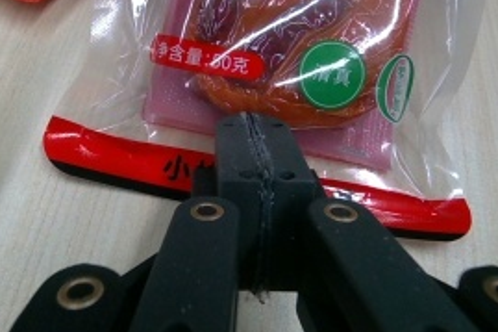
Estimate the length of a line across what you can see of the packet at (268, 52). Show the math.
Physical span ≈ 12.7 cm
Opposite edges: (92, 38), (465, 69)
Span in pixels = √((465 - 92)² + (69 - 38)²) = 374 px
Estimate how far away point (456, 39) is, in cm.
14.2
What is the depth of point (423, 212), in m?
0.108
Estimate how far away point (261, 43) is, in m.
0.102
